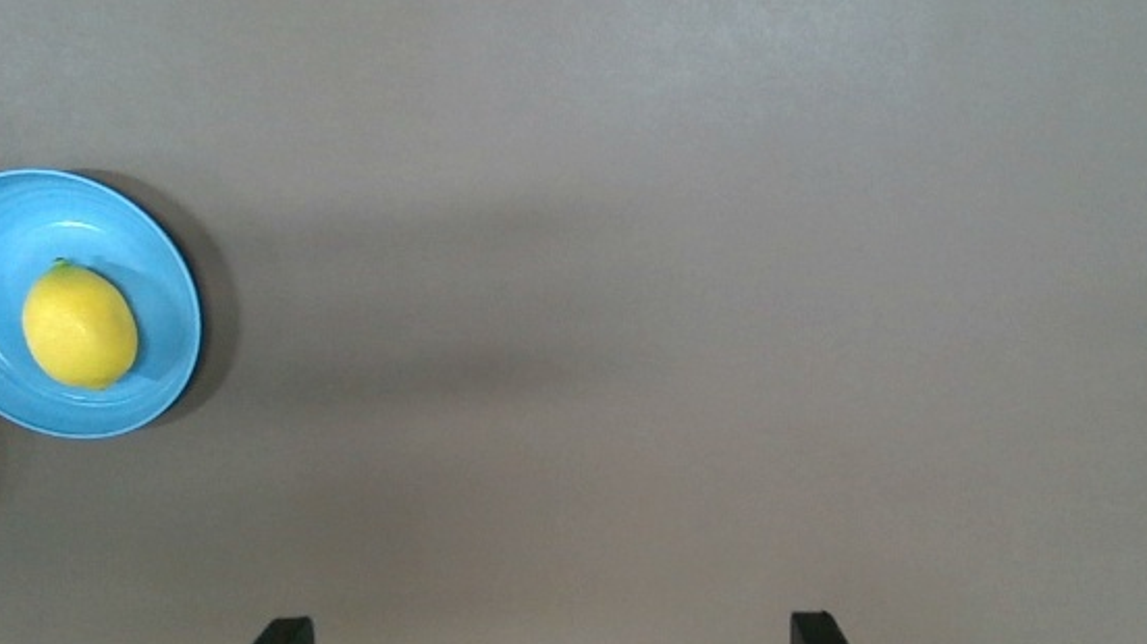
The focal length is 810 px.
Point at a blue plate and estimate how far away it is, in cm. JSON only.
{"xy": [63, 215], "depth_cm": 56.4}
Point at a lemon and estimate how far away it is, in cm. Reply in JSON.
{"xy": [79, 329], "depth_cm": 53.6}
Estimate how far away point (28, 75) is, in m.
0.548
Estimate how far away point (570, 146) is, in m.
0.561
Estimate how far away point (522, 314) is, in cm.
59.4
